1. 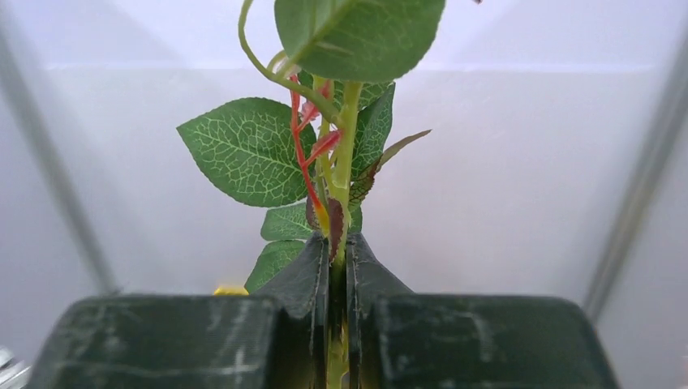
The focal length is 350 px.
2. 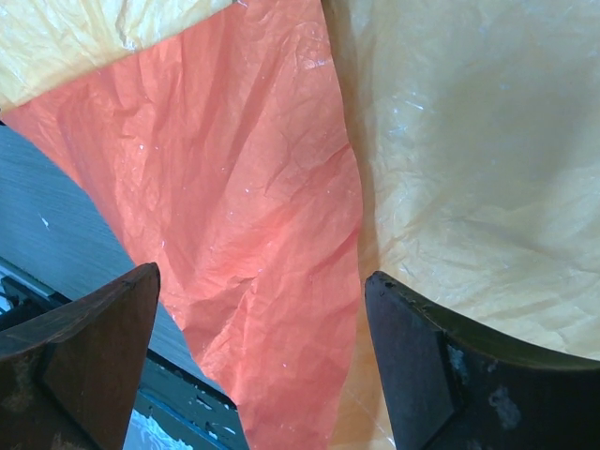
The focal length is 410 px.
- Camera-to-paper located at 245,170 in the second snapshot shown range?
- It's roughly 20.2 cm from the lens.
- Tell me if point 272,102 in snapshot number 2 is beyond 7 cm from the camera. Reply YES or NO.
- YES.
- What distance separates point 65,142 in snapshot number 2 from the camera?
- Around 28.8 cm.
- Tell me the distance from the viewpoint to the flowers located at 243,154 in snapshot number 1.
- Its depth is about 10.4 cm.
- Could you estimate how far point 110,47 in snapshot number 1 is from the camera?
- Depth: 66.6 cm.
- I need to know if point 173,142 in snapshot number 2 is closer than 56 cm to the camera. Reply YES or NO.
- YES.
